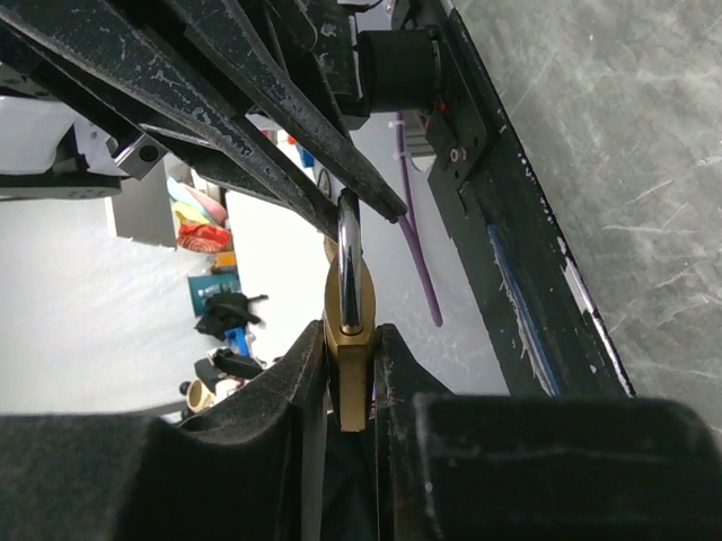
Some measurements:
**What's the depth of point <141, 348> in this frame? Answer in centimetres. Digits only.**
270.9

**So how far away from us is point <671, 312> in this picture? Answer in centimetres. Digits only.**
22.3

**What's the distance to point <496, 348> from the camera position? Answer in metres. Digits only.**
0.375

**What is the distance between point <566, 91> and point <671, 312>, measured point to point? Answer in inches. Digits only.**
5.2

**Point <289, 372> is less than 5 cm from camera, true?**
No.

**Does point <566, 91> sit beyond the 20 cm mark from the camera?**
Yes.

